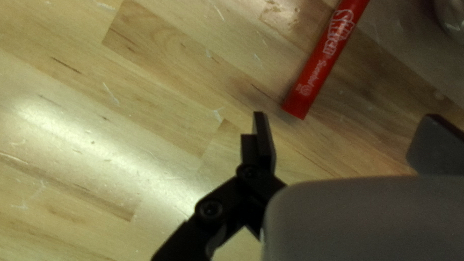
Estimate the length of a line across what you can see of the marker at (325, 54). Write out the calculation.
True size ≈ 1.7 cm
Edge pixels: (314, 48), (336, 60)
Size in the image = √((336 - 314)² + (60 - 48)²) = 25 px
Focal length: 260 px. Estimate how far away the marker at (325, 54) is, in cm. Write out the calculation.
Distance from the camera = focal length × true size / size in the image = 260 × 1.7 / 25 = 17.7 cm
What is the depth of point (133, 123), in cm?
18.2
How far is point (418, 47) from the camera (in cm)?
19.2
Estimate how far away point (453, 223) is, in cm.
6.5
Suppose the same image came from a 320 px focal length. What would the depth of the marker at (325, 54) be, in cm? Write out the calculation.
Distance from the camera = focal length × true size / size in the image = 320 × 1.7 / 25 = 21.8 cm
